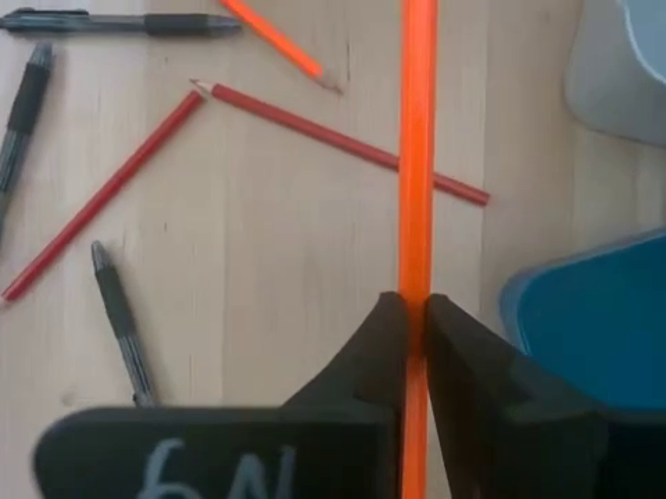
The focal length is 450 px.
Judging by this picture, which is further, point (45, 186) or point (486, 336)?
point (45, 186)

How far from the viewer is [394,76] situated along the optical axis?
242 mm

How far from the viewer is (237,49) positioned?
25.2 centimetres

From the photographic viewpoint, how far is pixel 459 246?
0.788 ft

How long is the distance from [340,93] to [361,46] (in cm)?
2.8

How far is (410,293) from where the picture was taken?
10.0cm

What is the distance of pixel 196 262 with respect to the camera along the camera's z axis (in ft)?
0.84

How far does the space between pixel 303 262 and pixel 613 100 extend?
0.553 feet

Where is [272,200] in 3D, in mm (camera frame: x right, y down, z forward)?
(-33, -27, 252)

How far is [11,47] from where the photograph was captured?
0.27m

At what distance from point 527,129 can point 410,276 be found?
0.17 m

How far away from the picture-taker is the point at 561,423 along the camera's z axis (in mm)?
40

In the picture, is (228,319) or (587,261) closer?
(587,261)

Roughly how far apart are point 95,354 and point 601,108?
29.7 cm

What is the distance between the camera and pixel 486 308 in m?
0.24

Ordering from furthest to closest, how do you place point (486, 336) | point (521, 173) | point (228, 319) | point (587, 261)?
1. point (228, 319)
2. point (521, 173)
3. point (587, 261)
4. point (486, 336)

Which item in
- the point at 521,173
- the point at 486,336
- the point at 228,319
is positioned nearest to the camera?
the point at 486,336

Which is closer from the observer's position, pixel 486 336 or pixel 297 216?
pixel 486 336

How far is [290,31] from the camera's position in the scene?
0.25 meters

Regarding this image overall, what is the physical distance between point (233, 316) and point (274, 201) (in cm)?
6.8

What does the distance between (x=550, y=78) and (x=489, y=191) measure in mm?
69

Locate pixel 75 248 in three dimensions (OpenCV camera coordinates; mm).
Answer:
(-146, 0, 265)

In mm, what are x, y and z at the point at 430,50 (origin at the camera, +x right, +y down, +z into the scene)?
(21, -43, 95)
